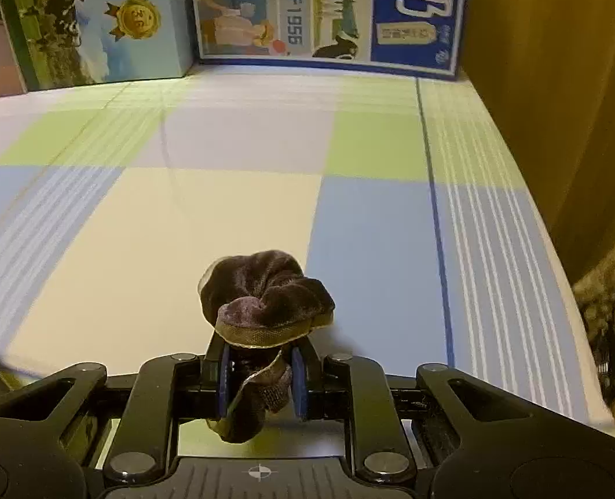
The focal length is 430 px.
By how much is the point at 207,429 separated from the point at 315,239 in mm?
125

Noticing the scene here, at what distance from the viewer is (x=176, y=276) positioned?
227 mm

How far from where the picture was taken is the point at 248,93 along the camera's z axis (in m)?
0.381

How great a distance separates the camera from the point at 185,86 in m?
0.395

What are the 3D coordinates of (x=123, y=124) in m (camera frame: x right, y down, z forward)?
(-0.160, -0.111, 0.345)

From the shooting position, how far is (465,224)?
0.851ft

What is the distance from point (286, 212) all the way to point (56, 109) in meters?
0.294

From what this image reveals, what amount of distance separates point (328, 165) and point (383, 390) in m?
0.234

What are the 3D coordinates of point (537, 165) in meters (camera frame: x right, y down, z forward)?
(0.357, -0.124, 0.593)

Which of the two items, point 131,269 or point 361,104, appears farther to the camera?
point 361,104

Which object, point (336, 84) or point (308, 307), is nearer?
point (308, 307)

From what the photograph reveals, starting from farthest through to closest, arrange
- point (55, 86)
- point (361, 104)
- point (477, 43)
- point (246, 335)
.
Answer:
point (477, 43), point (55, 86), point (361, 104), point (246, 335)

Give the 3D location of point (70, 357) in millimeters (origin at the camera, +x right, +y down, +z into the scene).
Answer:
(-116, 55, 187)

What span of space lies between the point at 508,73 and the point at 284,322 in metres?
0.527

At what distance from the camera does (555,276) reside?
229 mm

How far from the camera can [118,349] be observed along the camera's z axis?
193 millimetres

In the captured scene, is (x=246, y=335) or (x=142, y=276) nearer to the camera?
(x=246, y=335)

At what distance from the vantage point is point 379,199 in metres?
0.274

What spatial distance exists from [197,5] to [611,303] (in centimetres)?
68.9

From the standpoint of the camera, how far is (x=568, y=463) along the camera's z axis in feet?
0.174

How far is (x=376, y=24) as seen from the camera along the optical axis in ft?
1.250

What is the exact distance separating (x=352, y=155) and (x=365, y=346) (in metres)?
0.157

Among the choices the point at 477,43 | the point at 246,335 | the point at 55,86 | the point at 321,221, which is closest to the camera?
the point at 246,335
